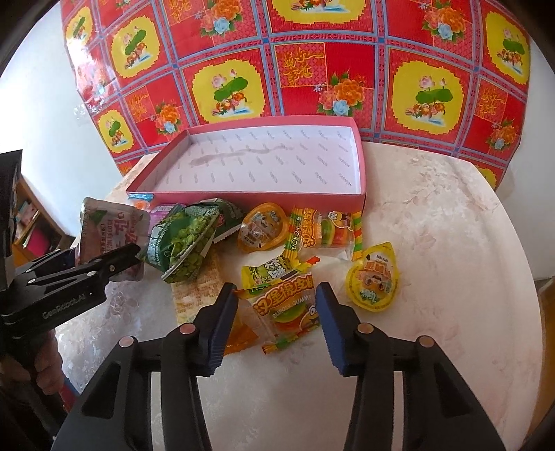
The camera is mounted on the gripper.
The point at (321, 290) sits 11 centimeters from the camera.
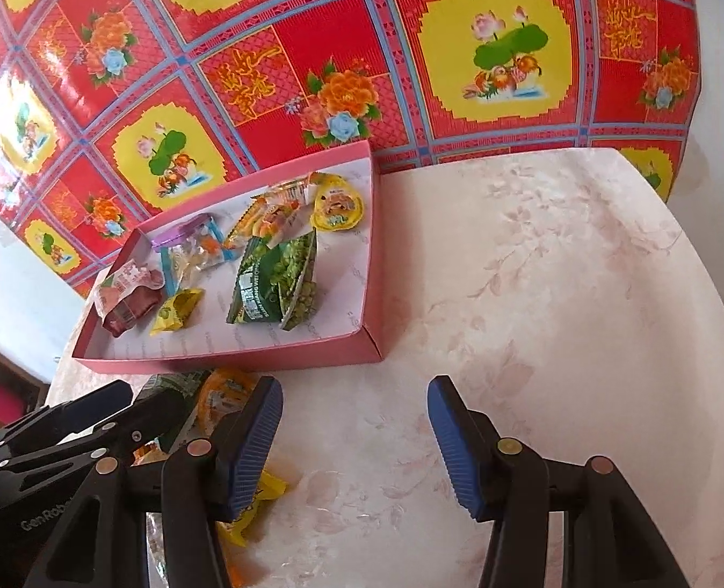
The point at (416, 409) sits 14 centimeters from the camera.
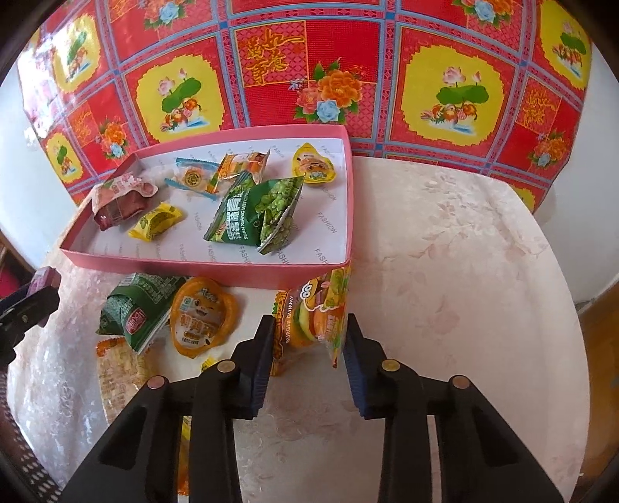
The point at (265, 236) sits 15 centimeters from the camera.
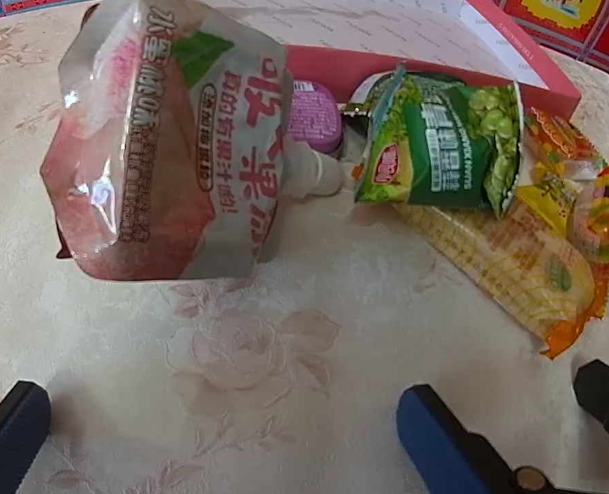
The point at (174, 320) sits 12 centimeters from the camera.
